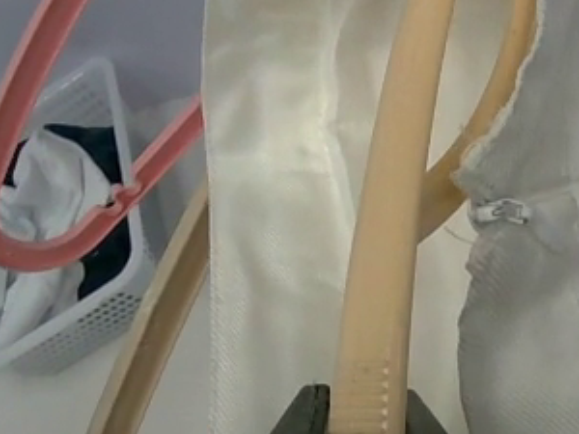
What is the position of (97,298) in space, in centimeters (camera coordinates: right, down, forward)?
(-18.2, 7.9, 74.1)

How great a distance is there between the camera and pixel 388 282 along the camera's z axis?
0.405ft

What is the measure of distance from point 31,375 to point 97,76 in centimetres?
35.8

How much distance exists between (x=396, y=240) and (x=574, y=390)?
8.6 centimetres

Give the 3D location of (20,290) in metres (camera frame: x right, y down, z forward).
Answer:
(-0.277, 0.077, 0.808)

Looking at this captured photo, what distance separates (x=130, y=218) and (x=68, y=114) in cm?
26.9

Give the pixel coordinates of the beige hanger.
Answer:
(390, 220)

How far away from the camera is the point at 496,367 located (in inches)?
7.24

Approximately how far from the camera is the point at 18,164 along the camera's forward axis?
0.813 metres

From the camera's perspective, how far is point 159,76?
3.196 ft

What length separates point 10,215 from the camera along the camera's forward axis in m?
0.822

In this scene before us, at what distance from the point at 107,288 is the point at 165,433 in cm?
15.0

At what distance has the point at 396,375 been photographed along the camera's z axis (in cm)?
11.5

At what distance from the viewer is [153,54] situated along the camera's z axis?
0.939 meters

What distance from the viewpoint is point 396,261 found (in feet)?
0.412
